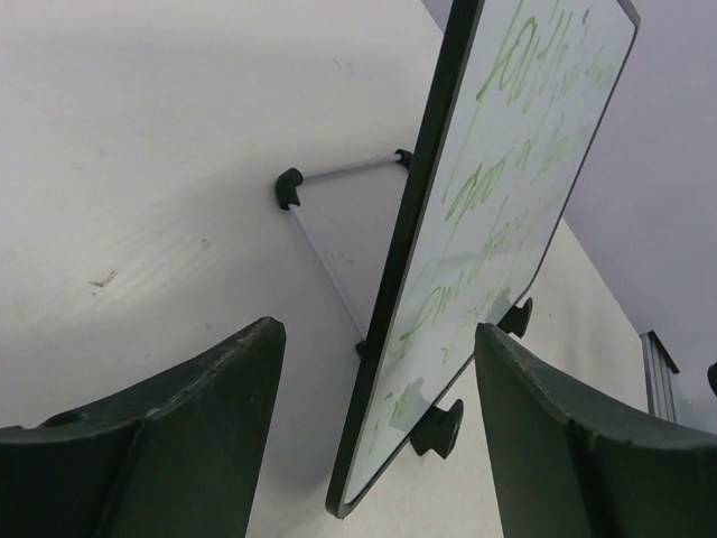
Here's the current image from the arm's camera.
range to pixel (681, 183) (inches) ... 23.2
range to pixel (161, 508) (inches) ... 3.1
range to pixel (422, 274) (inches) ... 5.7
range to pixel (18, 29) (inches) ... 7.9
